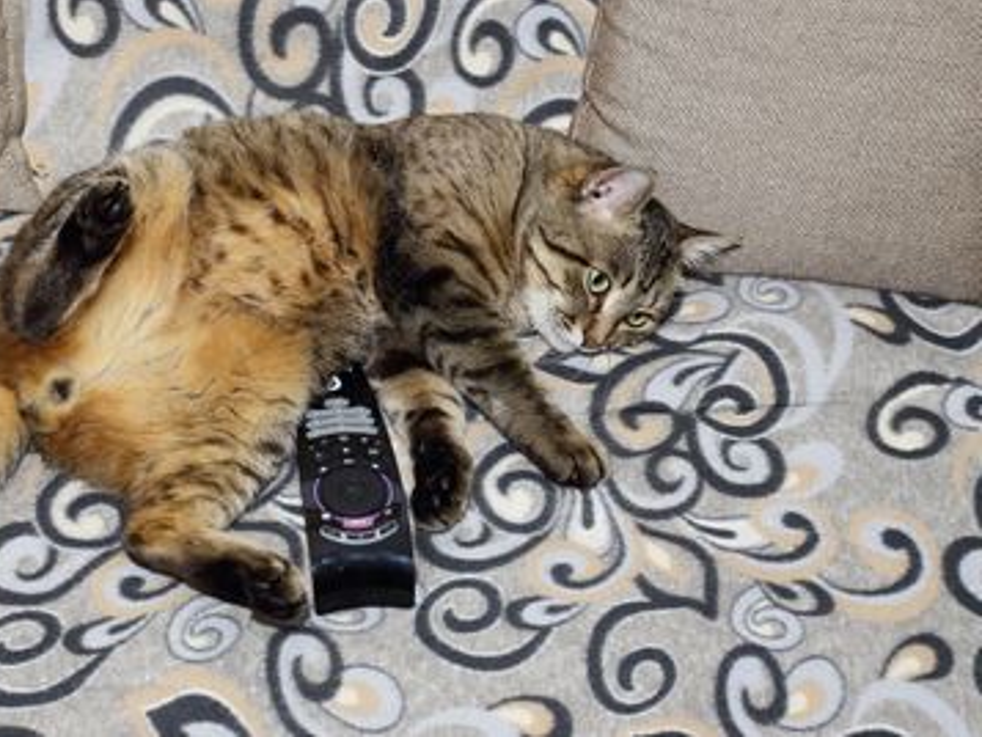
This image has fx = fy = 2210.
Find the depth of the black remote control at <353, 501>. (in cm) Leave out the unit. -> 150.0
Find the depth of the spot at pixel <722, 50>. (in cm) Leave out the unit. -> 160.4
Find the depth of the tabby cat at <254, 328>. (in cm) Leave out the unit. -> 161.7
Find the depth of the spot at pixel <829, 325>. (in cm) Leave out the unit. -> 166.2
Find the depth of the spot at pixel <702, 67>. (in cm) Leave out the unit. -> 161.4
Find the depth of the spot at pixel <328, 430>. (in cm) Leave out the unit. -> 156.4
